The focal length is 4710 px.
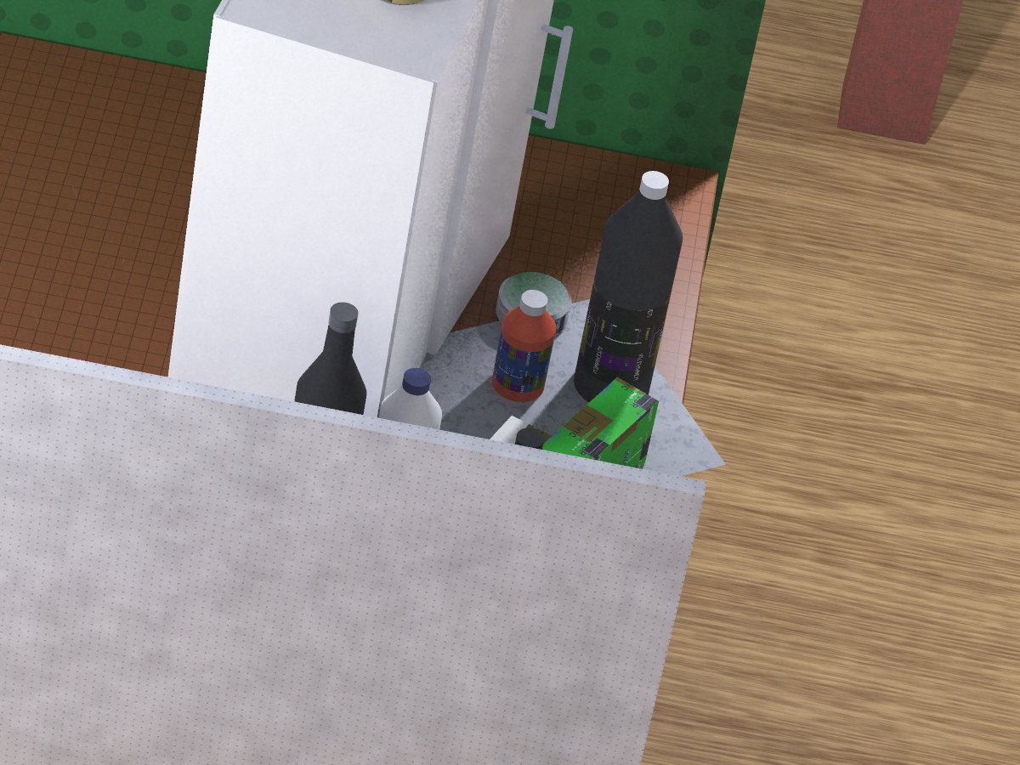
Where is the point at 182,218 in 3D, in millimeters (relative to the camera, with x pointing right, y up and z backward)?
(-383, 192, -5511)

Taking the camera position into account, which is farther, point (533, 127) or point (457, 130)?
point (533, 127)

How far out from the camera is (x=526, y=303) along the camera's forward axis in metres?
5.29

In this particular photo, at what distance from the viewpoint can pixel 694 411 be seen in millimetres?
6303

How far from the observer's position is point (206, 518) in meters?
4.77

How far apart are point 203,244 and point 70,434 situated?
447mm

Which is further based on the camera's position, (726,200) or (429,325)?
(726,200)

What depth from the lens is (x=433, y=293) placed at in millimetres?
5306

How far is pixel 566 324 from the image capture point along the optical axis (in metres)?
5.46

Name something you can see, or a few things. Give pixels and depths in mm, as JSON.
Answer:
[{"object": "bottle", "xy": [524, 349], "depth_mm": 5308}]

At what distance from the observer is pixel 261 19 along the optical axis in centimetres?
490.5

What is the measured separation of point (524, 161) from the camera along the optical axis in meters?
5.67

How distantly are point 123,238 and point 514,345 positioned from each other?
49.8cm

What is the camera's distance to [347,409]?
503.5cm

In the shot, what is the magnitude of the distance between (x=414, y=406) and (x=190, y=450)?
0.47 meters

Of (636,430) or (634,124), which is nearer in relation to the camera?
(636,430)

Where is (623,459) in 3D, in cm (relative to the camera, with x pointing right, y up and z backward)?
(12.6, -8.6, -525.0)

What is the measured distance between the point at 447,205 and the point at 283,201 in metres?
0.25
